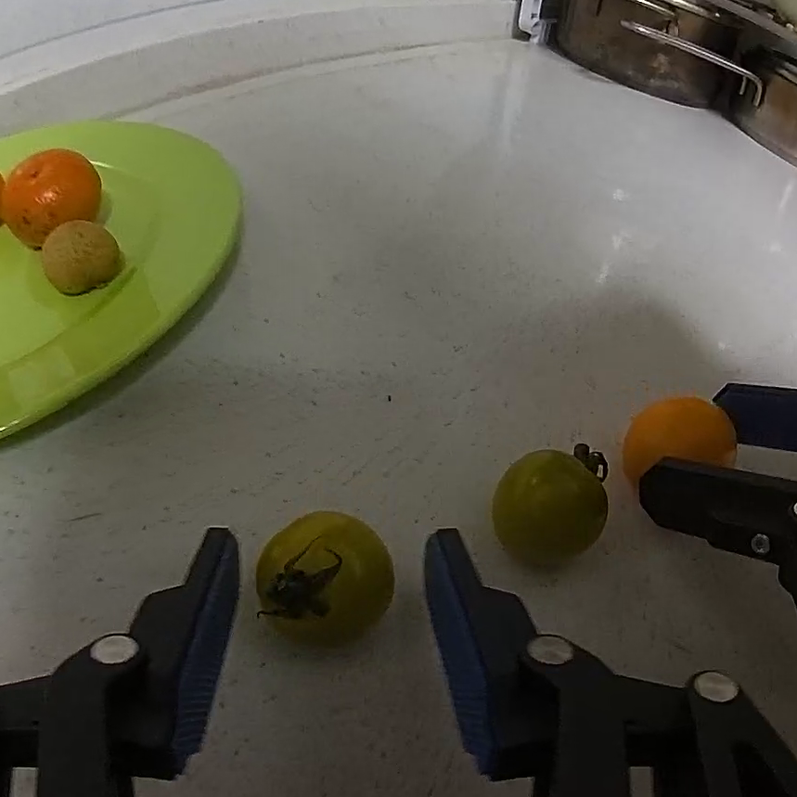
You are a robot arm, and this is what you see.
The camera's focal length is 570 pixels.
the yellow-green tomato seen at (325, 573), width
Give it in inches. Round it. approx. 1 inch
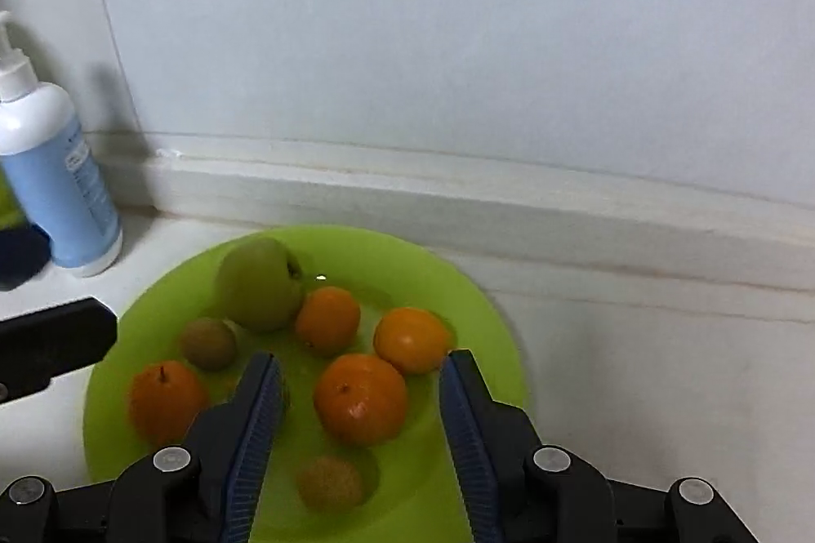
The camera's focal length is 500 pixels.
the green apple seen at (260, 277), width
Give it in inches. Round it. approx. 2 inches
